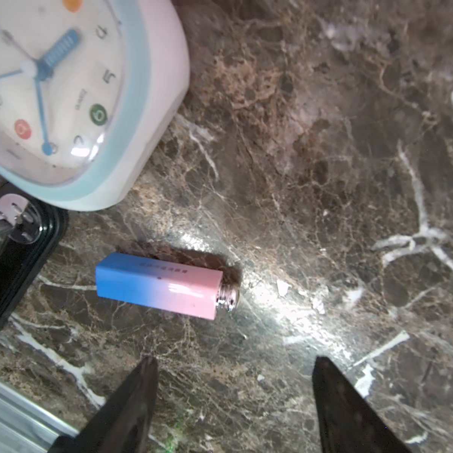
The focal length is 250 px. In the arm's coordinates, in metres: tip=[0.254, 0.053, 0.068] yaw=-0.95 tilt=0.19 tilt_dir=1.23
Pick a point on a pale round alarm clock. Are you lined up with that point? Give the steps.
Pale round alarm clock: pixel (58, 80)
Going straight down, the gripper lands at: (246, 284)
Gap right in the picture ≈ -0.071 m
Gap up in the picture ≈ 0.097 m
Picture right, in the arm's axes = (cos(yaw), sin(yaw)) = (cos(-0.95), sin(-0.95)) = (0.582, -0.813)
Picture up, in the arm's axes = (-sin(yaw), cos(yaw)) = (0.813, 0.582)
Move = gap right × picture right + gap up × picture up = -0.071 × (0.582, -0.813) + 0.097 × (0.813, 0.582) = (0.038, 0.114) m
New position = tip + move = (0.254, 0.053) + (0.038, 0.114) = (0.292, 0.167) m
Length of the move = √(0.038² + 0.114²) = 0.120 m
Lined up (within 0.02 m)? 0.120 ≥ 0.02, so no
